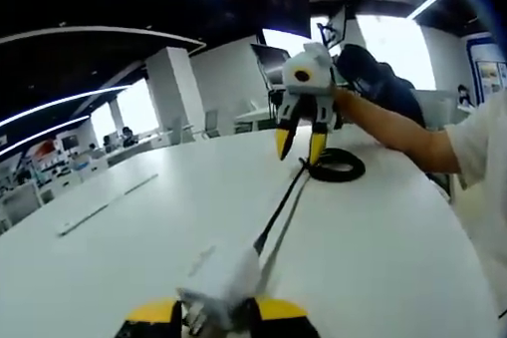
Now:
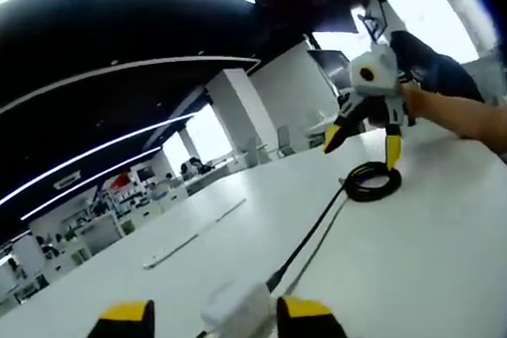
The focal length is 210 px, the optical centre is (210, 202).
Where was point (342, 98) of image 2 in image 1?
[273, 92]
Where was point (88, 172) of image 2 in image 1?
[14, 137]
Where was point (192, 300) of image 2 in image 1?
[97, 263]
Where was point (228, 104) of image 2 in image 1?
[163, 81]
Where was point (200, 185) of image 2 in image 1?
[121, 158]
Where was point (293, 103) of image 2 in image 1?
[228, 89]
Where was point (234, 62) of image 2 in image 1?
[179, 41]
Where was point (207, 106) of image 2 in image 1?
[142, 80]
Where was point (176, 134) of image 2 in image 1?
[106, 104]
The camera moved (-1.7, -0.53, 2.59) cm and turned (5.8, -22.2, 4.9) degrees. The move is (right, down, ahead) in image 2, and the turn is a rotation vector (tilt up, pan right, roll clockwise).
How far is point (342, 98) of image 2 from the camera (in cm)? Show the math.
Same point in image 1: (273, 92)
Lens distortion: too large to triangulate
Estimated depth ~ 61.9 cm
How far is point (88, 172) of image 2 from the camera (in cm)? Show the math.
Same point in image 1: (14, 137)
Lens distortion: too large to triangulate
Estimated depth ~ 504.2 cm
